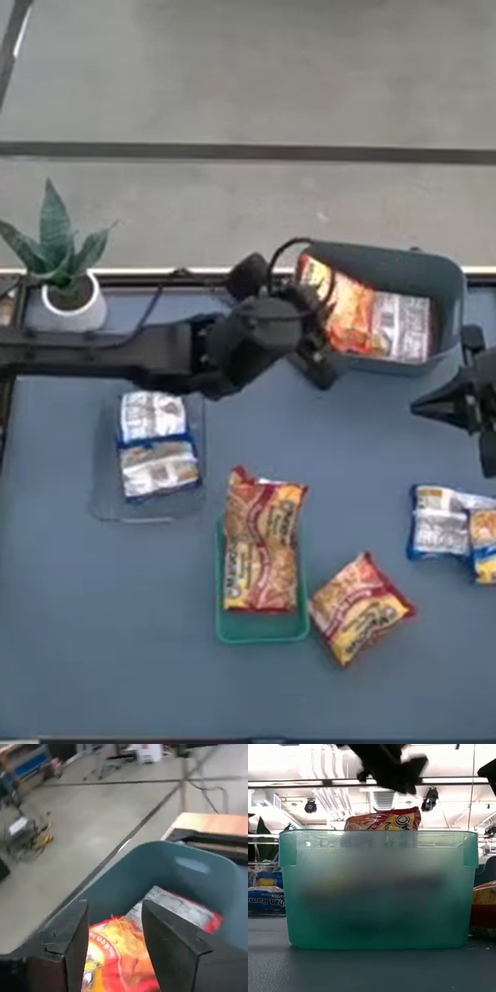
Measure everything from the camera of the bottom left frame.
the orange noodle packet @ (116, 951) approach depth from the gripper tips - 0.124 meters.
